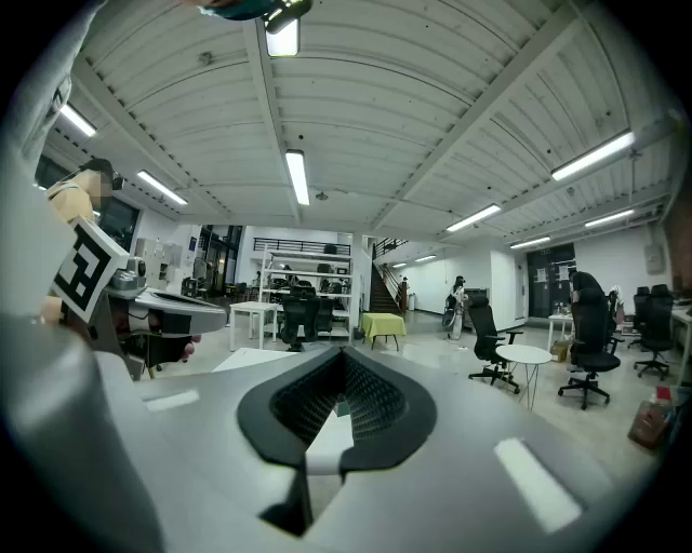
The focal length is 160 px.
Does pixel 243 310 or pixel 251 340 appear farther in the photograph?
pixel 251 340

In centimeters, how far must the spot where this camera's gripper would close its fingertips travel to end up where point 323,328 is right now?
276.3

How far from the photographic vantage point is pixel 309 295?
2052mm

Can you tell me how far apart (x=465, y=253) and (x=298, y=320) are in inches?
203.15

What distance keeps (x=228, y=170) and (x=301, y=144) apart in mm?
1376

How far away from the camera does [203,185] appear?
92.36 inches

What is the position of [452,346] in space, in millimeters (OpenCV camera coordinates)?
(2319, 1638, 2963)

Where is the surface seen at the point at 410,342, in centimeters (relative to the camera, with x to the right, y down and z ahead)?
(145.2, 161.4, 330.9)

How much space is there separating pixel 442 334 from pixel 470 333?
3.048 feet

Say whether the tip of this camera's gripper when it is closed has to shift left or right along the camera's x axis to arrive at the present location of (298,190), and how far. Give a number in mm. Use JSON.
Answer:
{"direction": "left", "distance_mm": 667}

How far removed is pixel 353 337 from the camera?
11.529 feet

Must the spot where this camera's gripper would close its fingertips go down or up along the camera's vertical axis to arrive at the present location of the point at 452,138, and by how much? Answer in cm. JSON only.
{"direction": "up", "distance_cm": 148.7}

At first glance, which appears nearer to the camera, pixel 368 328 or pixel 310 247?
pixel 368 328

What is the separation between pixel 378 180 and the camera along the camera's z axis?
7.956 feet

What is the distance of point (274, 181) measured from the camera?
2499 mm

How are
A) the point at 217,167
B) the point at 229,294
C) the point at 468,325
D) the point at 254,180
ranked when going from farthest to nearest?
the point at 229,294, the point at 468,325, the point at 254,180, the point at 217,167

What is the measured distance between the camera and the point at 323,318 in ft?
8.899

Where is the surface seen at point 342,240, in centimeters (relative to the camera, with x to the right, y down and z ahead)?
(-9.0, -101.7, 544.3)

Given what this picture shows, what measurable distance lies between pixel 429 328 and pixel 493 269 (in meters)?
2.483

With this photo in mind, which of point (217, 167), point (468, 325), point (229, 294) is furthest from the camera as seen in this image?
point (229, 294)

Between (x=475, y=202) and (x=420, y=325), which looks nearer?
(x=475, y=202)

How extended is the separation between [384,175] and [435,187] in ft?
2.998

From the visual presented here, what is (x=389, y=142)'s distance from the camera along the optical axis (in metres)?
1.630

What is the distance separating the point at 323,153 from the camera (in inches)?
74.80

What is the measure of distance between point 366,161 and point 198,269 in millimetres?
5754

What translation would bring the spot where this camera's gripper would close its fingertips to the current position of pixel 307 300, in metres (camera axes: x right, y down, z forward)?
(-0.466, 0.334, 1.917)

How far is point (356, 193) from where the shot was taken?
95.93 inches
